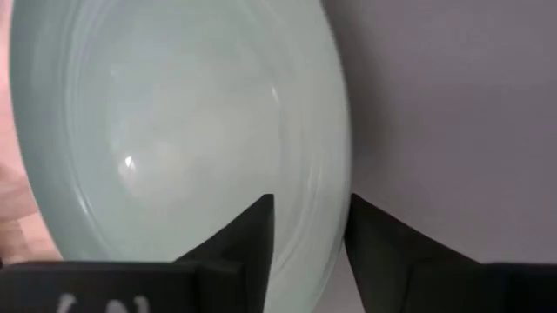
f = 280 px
how far is the plate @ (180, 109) away from the gripper tips
About 9.7 centimetres
